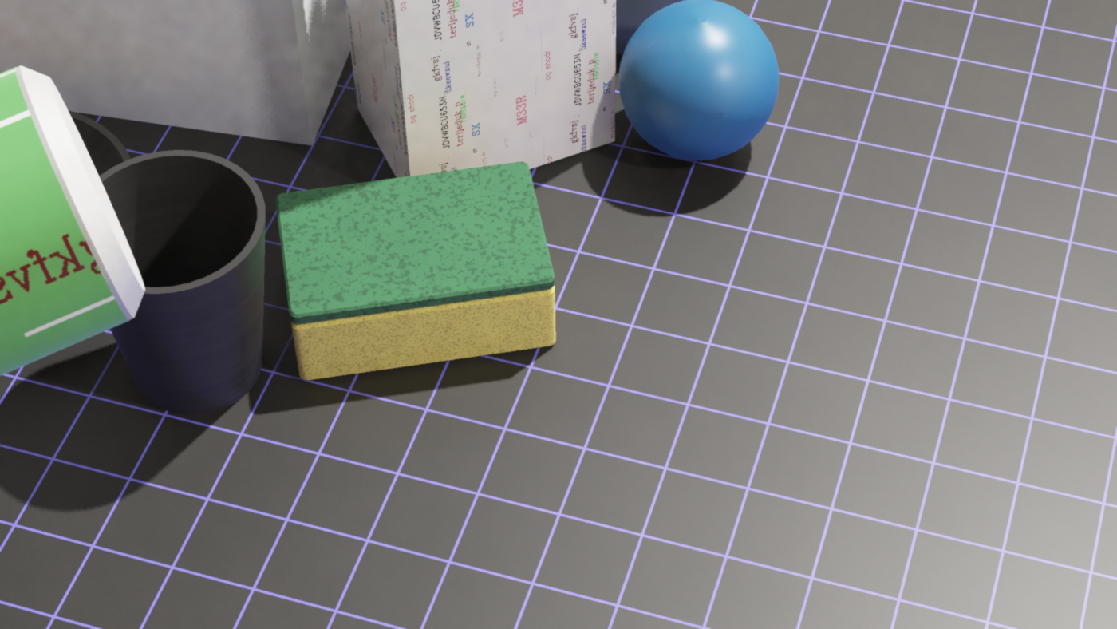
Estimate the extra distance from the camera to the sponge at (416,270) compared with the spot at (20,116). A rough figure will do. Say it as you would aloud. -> Forty-three centimetres
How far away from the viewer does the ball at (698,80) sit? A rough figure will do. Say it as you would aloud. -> Eighty-seven centimetres
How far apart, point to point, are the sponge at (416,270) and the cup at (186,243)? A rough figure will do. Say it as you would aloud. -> Nine centimetres
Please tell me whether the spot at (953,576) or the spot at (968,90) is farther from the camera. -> The spot at (968,90)
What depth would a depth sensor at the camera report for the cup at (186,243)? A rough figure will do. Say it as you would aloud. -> Eighty-three centimetres
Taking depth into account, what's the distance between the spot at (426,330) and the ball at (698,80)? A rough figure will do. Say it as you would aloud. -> Fifteen centimetres
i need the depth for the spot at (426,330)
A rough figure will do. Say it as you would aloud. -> Eighty-three centimetres
